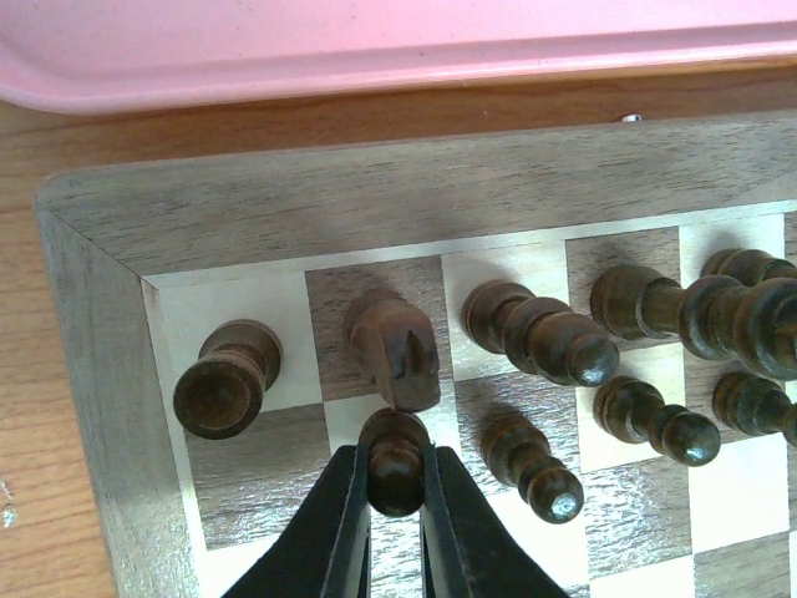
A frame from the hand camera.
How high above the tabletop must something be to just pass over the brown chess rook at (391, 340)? 0.062 metres.
